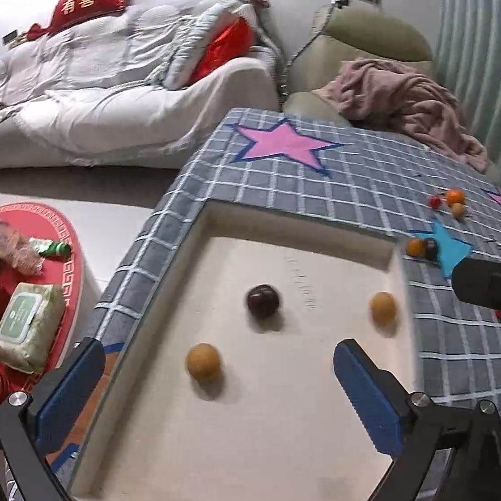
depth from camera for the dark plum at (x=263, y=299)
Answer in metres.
Approximately 0.209 m.
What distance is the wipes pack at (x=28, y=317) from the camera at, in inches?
Approximately 14.3 in.
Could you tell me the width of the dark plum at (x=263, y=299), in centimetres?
Approximately 2.8 cm.
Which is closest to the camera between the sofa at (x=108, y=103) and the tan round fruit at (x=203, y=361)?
The tan round fruit.
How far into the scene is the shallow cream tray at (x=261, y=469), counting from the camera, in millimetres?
Approximately 143 mm.
